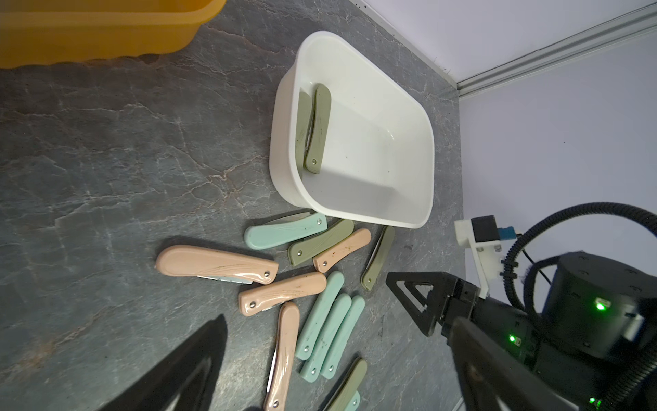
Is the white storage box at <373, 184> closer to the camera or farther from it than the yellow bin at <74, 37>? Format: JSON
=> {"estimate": "farther"}
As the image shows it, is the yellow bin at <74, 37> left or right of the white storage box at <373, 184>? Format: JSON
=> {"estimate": "left"}
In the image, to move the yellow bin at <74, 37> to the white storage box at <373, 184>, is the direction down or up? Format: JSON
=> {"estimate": "down"}
